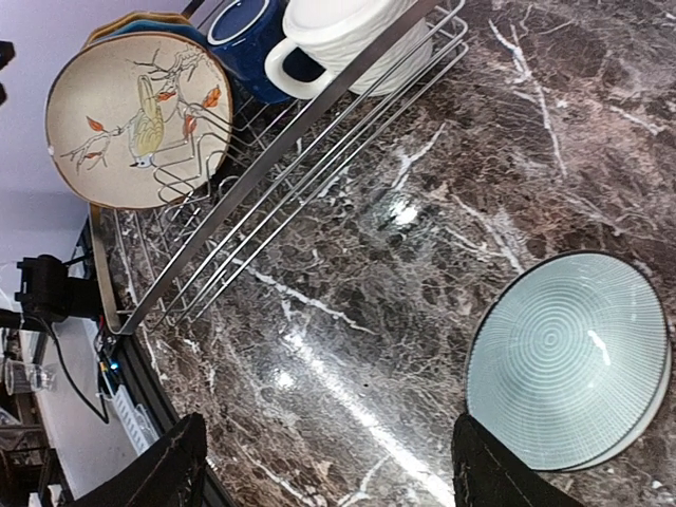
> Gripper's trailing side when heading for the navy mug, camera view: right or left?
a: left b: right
b
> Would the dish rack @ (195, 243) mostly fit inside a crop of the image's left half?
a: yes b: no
a
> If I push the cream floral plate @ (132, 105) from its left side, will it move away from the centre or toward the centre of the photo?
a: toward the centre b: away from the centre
a
